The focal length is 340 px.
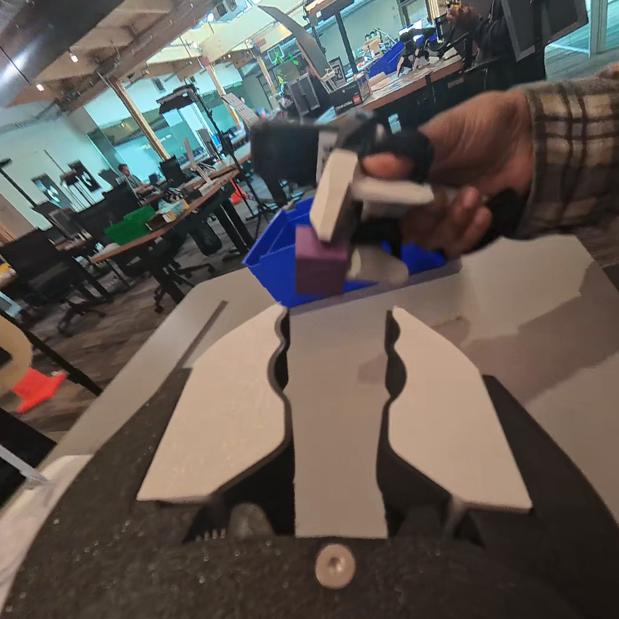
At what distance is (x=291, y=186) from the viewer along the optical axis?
4.484 m

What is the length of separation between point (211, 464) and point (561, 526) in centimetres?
6.5

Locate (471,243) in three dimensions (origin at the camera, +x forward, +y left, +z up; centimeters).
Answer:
(23.2, -11.7, 4.6)

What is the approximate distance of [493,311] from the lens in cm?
34.5

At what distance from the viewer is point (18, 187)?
5495 mm

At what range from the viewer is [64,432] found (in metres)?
2.252

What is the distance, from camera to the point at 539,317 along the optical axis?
0.309m

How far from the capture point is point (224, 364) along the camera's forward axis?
0.312 feet

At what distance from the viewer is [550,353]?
27.4cm

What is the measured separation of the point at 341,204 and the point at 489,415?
12.2 centimetres

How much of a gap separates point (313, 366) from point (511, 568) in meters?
0.369

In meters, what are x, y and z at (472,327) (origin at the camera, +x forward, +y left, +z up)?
(0.341, -0.175, -0.019)

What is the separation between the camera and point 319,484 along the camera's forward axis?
27.9cm

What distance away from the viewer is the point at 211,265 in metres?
3.788

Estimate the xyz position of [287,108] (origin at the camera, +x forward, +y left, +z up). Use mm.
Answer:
(3974, 203, 2230)

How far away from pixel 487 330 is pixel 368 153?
0.753ft

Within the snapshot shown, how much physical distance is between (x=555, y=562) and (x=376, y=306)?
16.15 inches
